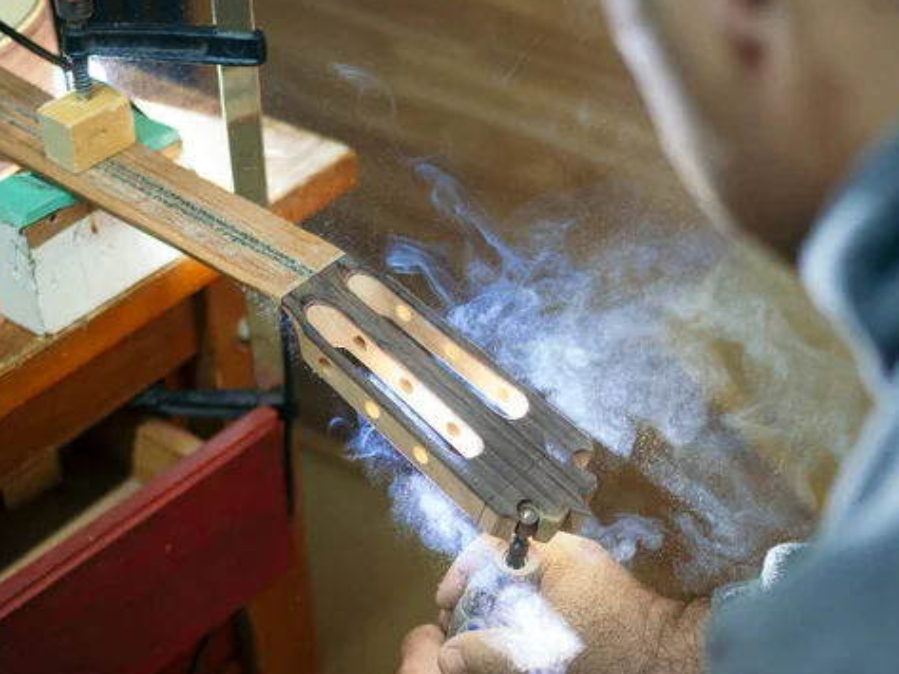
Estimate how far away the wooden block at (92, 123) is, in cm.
83.4
